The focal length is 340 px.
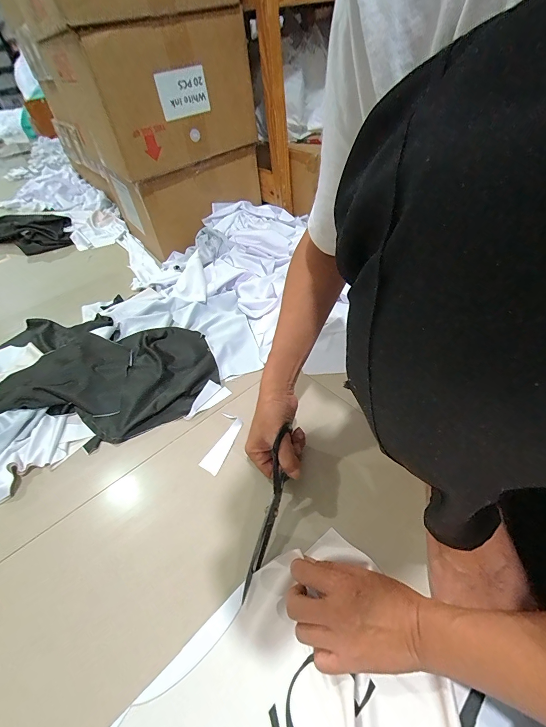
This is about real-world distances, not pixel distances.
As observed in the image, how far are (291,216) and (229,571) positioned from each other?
34.49 inches

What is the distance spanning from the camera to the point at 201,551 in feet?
1.493

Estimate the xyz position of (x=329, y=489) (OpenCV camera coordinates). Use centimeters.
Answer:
(8.1, 18.2, 49.3)

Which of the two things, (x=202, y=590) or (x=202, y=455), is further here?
(x=202, y=455)

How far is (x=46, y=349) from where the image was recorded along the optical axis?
2.464ft

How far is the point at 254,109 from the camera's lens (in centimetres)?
91.3

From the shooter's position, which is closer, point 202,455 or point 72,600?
point 72,600

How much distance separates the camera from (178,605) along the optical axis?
41.5cm

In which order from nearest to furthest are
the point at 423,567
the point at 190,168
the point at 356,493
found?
1. the point at 423,567
2. the point at 356,493
3. the point at 190,168

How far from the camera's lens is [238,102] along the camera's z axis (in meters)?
0.879

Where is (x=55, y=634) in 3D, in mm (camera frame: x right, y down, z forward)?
(-256, 319, 402)

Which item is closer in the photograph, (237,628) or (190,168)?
(237,628)

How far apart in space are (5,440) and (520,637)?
2.325 feet

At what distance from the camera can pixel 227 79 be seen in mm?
829

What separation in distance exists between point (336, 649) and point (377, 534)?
0.479 ft

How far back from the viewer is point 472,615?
288 millimetres

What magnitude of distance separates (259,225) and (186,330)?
430mm

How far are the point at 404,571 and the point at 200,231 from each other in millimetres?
846

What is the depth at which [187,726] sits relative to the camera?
33.5 centimetres

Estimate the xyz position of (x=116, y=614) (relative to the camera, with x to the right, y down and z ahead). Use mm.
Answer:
(-188, 303, 412)

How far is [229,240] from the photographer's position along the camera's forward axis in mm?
925

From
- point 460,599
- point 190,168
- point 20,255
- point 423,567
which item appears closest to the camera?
point 460,599

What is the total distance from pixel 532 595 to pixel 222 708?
328 millimetres
